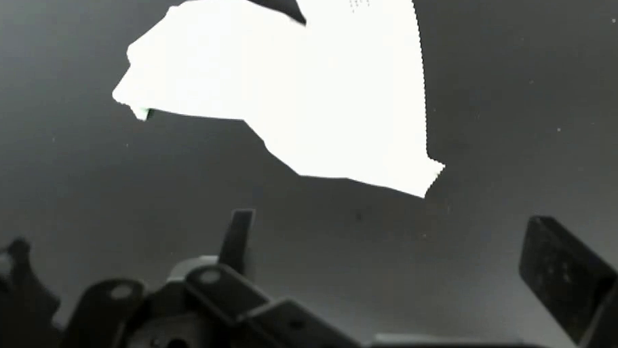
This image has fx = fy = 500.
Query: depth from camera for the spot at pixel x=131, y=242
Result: 0.427 meters.
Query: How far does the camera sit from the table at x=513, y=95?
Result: 0.328 meters.
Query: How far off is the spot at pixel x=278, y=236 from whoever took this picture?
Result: 0.406 meters.
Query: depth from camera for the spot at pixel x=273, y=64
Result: 0.334 meters.
